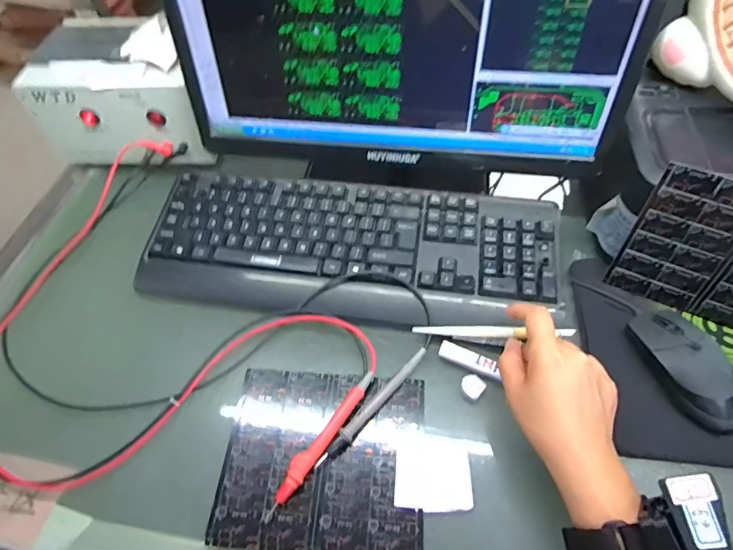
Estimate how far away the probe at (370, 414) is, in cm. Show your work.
Opposite edges: (424, 345), (316, 470)
Actual size ~ 14.8 cm
Size in pixels = sqrt((424 - 316)**2 + (470 - 345)**2) = 165 px
Focal length ~ 470 px
Depth = focal length * actual size / size in pixels = 470 * 14.8 / 165 = 42.2 cm
